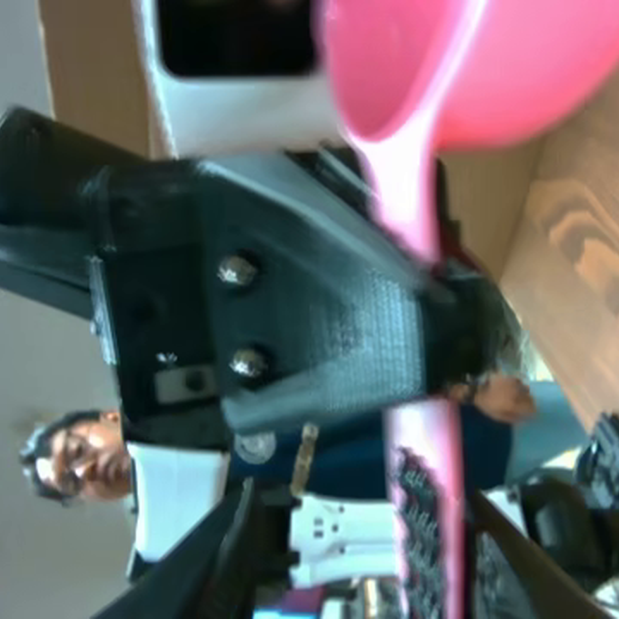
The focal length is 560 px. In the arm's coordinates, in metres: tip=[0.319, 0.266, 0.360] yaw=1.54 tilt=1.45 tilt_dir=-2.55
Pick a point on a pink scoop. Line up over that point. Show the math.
Pink scoop: pixel (458, 71)
Where the gripper would land: (419, 516)
Gap right in the picture ≈ 0.053 m
Gap up in the picture ≈ 0.047 m
Picture right, in the arm's axes = (cos(yaw), sin(yaw)) = (cos(1.54), sin(1.54)) = (0.031, 1.000)
Picture up, in the arm's axes = (-sin(yaw), cos(yaw)) = (-1.000, 0.031)
Move = gap right × picture right + gap up × picture up = 0.053 × (0.031, 1.000) + 0.047 × (-1.000, 0.031) = (-0.045, 0.054) m
Goal = tip + move = (0.319, 0.266) + (-0.045, 0.054) = (0.274, 0.320) m
Distance to move = √((-0.045)² + 0.054²) = 0.070 m
Lined up to begin with (within 0.02 m)? 0.070 ≥ 0.02, so no
